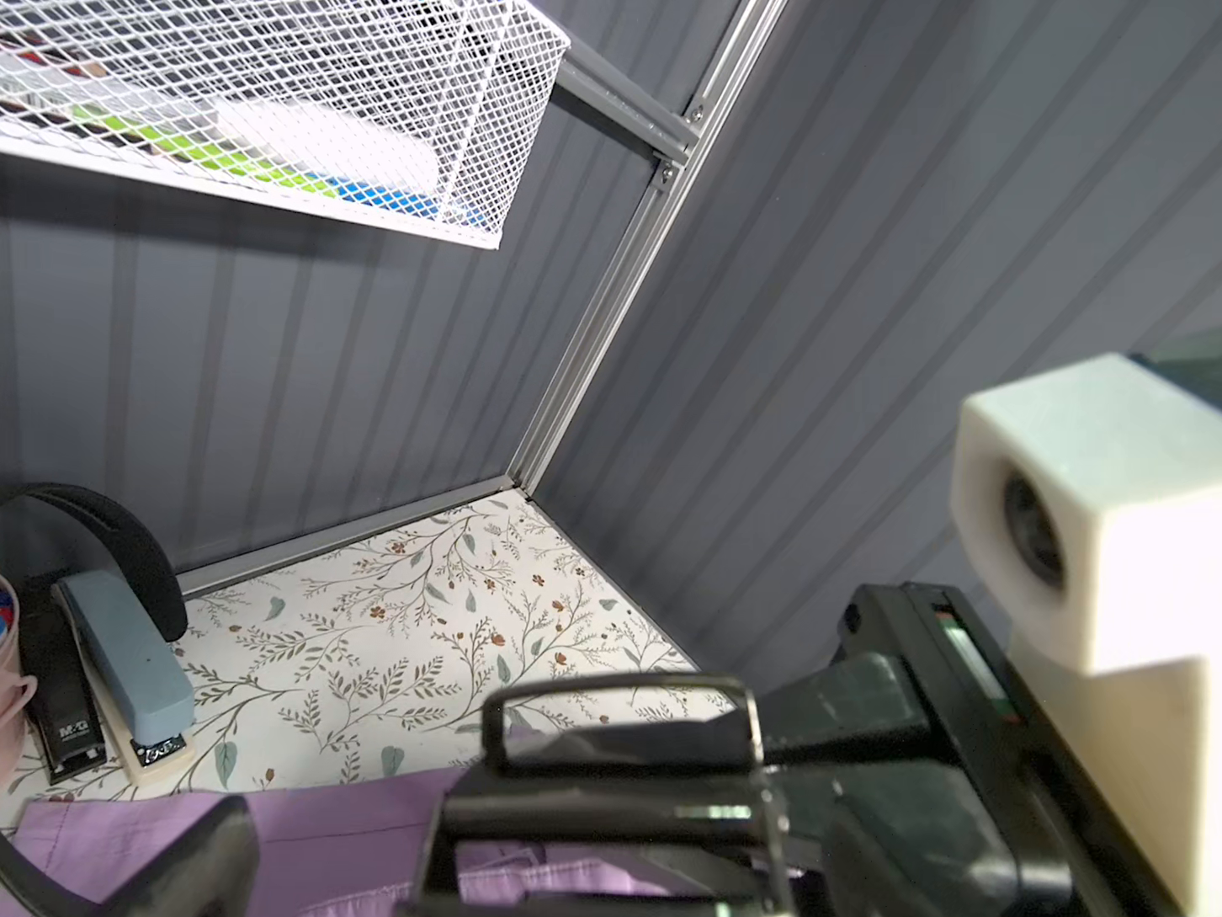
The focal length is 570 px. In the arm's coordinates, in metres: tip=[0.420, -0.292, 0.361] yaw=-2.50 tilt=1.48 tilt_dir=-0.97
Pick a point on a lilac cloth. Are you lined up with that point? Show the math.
Lilac cloth: pixel (339, 836)
Where the gripper would land if it went straight down: below the picture
Offset right in the picture: about -0.005 m
Offset up in the picture: about 0.164 m
Picture right, in the arm's axes = (cos(yaw), sin(yaw)) = (cos(-2.50), sin(-2.50)) = (-0.801, -0.598)
Picture up, in the arm's axes = (-sin(yaw), cos(yaw)) = (0.598, -0.801)
Move = offset right * picture right + offset up * picture up = -0.005 * (-0.801, -0.598) + 0.164 * (0.598, -0.801) = (0.102, -0.128) m
Goal = tip + move = (0.420, -0.292) + (0.102, -0.128) = (0.522, -0.420) m
Length of the move = sqrt(0.102^2 + (-0.128)^2) = 0.164 m
Lined up (within 0.02 m)? 0.164 >= 0.02, so no
